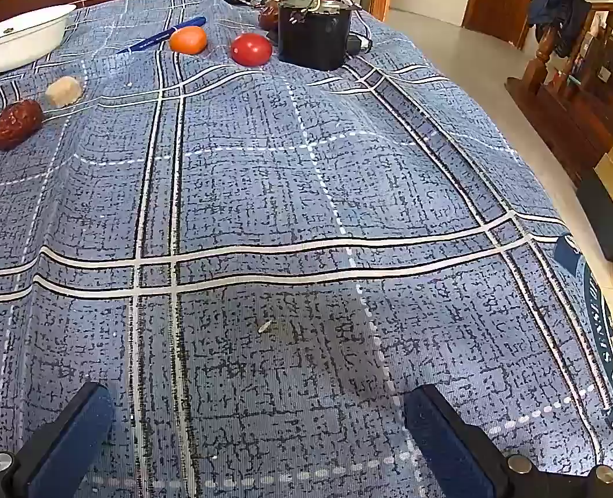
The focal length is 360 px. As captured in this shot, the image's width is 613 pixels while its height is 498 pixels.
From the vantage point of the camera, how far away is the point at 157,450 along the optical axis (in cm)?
9.1

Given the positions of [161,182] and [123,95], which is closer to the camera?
[161,182]

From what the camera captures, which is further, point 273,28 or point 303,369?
point 273,28

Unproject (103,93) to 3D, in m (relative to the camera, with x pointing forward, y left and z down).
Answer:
(0.223, 0.149, -0.124)

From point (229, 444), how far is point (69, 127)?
0.22m

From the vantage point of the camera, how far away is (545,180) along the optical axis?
163.7cm

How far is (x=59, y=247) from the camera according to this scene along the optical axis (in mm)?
132

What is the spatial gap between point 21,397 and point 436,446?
0.14 meters

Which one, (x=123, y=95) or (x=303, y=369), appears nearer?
(x=303, y=369)

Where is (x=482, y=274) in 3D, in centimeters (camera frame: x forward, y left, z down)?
(13.9, -7.5, 0.9)

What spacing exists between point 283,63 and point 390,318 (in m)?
0.22

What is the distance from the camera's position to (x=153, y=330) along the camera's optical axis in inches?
4.62

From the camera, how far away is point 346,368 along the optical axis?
114 millimetres

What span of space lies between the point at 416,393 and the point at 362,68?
9.43 inches

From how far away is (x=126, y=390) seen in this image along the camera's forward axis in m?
0.10

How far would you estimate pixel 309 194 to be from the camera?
0.538ft

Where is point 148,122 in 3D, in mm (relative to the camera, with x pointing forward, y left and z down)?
(199, 96, -82)

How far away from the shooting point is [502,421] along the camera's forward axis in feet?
0.32

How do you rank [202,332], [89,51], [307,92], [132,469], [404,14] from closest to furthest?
[132,469] → [202,332] → [307,92] → [89,51] → [404,14]

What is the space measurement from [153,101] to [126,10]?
32.1 centimetres

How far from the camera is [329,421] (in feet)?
0.34

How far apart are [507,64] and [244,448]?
399.9cm

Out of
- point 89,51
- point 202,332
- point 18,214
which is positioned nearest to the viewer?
point 202,332
